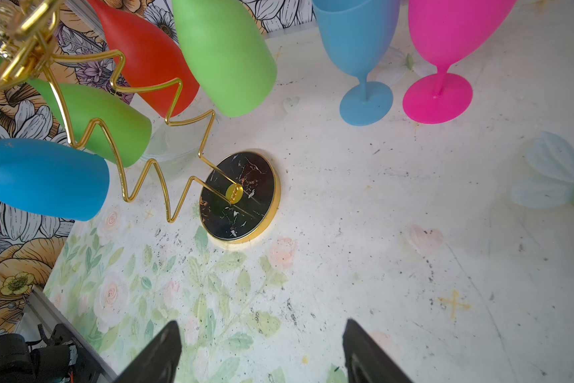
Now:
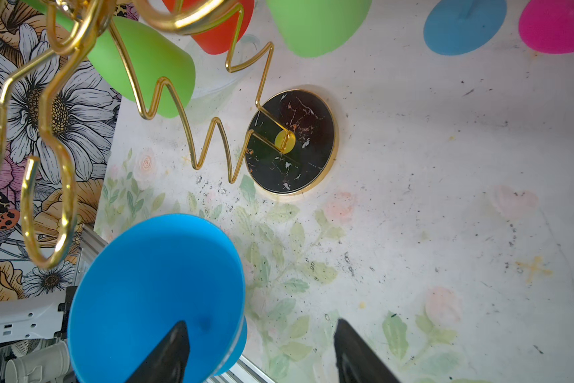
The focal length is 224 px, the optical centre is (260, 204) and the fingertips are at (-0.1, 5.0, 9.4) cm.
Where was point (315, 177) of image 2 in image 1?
[259, 223]
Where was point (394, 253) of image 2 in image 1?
[332, 297]
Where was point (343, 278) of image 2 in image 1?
[286, 328]
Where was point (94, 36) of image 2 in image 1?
[26, 75]
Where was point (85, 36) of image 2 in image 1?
[13, 71]
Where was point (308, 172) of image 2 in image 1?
[253, 219]
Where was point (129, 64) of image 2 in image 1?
[63, 102]
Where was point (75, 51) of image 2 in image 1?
[3, 79]
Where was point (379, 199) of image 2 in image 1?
[316, 243]
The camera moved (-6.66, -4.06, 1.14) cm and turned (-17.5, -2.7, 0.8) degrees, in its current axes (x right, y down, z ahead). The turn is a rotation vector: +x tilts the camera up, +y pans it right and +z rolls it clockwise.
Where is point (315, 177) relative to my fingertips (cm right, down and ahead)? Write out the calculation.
In image 1: (259, 223)
Lens distortion: small
Corrected for the turn = (259, 223) rotated by (17.5, 2.7, -0.8) degrees = (270, 154)
Shift in x = 270 - 315 = -45 px
Pixels from centre = 270 - 260 = 10 px
Depth = (focal length * move right - pixels from centre * move ahead) / shift = (224 * (-6.66) - 10 * 1.14) / (-45) = (-1491.84 - 11.4) / (-45) = -1503.24 / (-45) = 33.4 cm
Right of the camera ~ 8.2 cm
Down from the camera ~ -3.8 cm
From the fingertips = (right, down, depth) - fingertips = (8.2, -3.8, 33.4) - (-0.1, 5.0, 9.4) = (8.3, -8.8, 24.0) cm
Would the fingertips close on that exact spot? no
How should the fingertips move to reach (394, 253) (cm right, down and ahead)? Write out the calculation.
In image 1: (332, 297)
Lens distortion: small
Corrected for the turn = (332, 297) rotated by (17.5, 2.7, -0.8) degrees = (339, 224)
Shift in x = 339 - 394 = -55 px
Pixels from centre = 339 - 260 = 79 px
Depth = (focal length * move right - pixels from centre * move ahead) / shift = (224 * (-6.66) - 79 * 1.14) / (-55) = (-1491.84 - 90.06) / (-55) = -1581.9 / (-55) = 28.8 cm
Right of the camera ~ 17.3 cm
Down from the camera ~ 5.9 cm
From the fingertips = (right, down, depth) - fingertips = (17.3, 5.9, 28.8) - (-0.1, 5.0, 9.4) = (17.4, 0.9, 19.4) cm
Would the fingertips close on that exact spot? no
